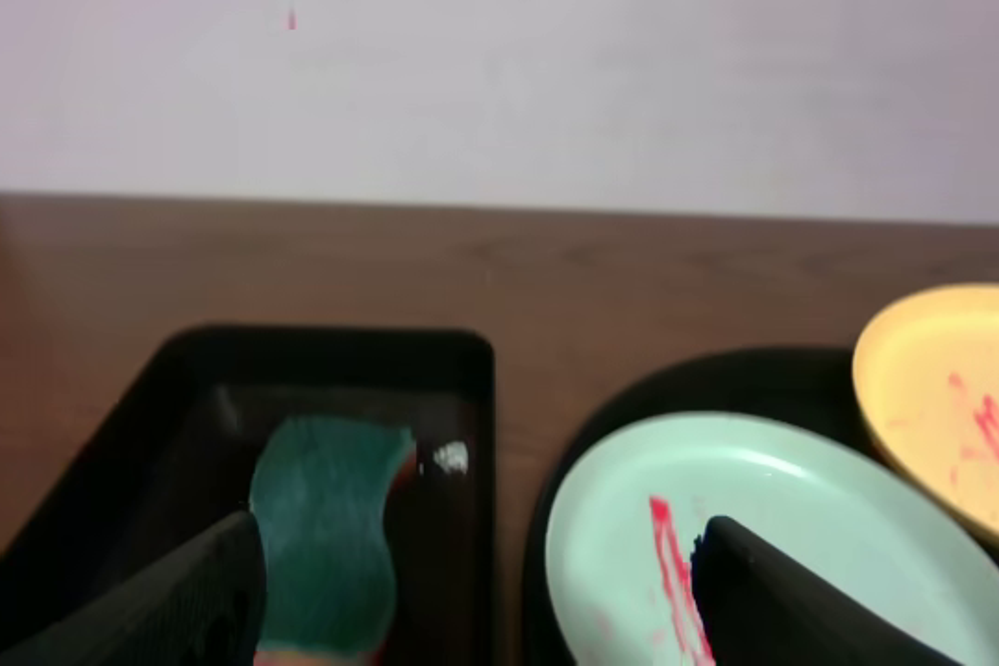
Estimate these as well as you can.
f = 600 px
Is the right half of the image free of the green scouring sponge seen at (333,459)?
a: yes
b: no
a: yes
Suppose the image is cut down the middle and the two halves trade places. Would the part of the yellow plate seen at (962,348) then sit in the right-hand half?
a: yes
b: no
b: no
